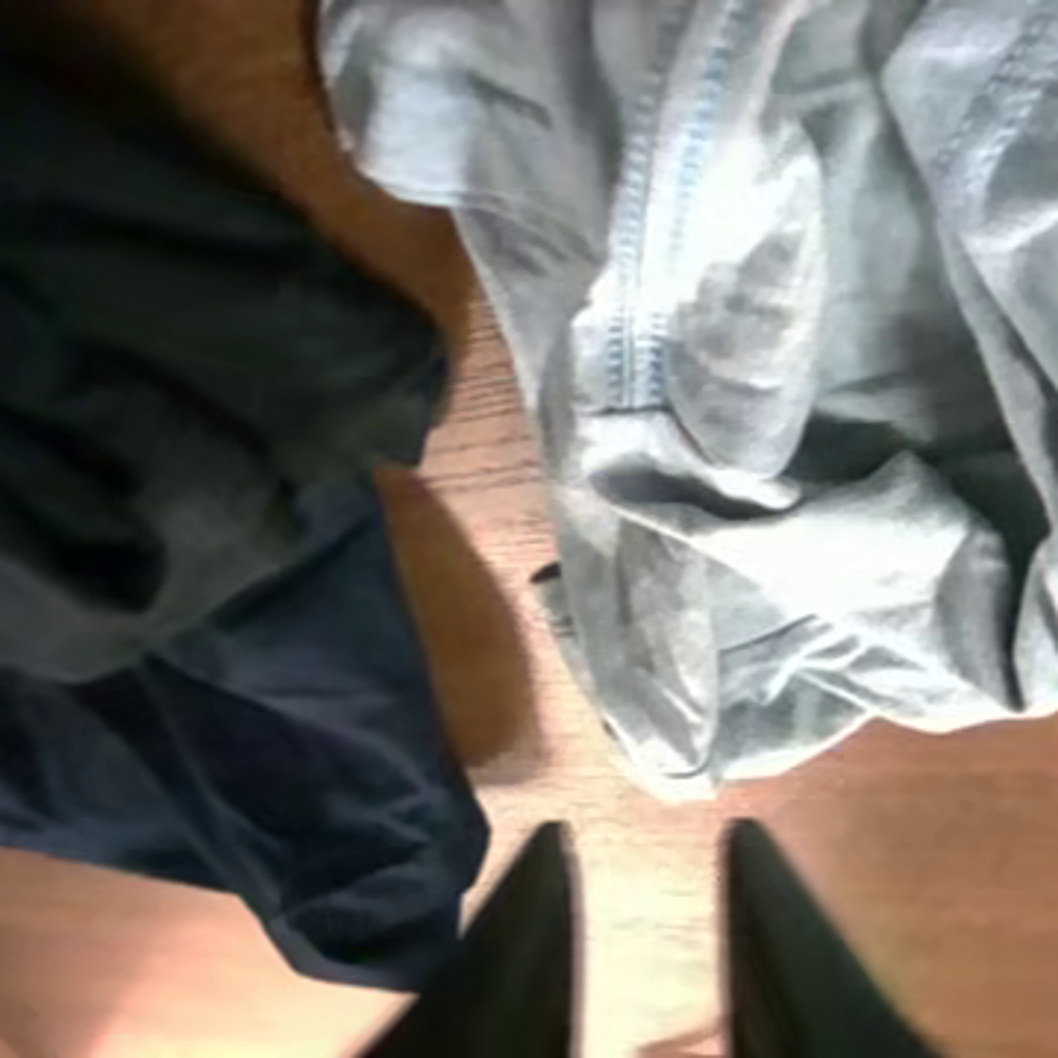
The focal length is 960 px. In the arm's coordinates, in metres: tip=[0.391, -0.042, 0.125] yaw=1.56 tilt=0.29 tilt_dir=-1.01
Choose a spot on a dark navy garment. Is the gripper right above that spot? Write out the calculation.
Dark navy garment: pixel (239, 768)
Going straight down, the gripper lands at: (795, 396)
Offset right in the picture ≈ -0.149 m
Offset up in the picture ≈ -0.137 m
Picture right, in the arm's axes = (cos(yaw), sin(yaw)) = (cos(1.56), sin(1.56)) = (0.011, 1.000)
Picture up, in the arm's axes = (-sin(yaw), cos(yaw)) = (-1.000, 0.011)
Move = offset right * picture right + offset up * picture up = -0.149 * (0.011, 1.000) + (-0.137) * (-1.000, 0.011) = (0.135, -0.151) m
Goal = tip + move = (0.391, -0.042) + (0.135, -0.151) = (0.526, -0.193) m
Distance to move = sqrt(0.135^2 + (-0.151)^2) = 0.203 m
Lined up (within 0.02 m)? 0.203 >= 0.02, so no
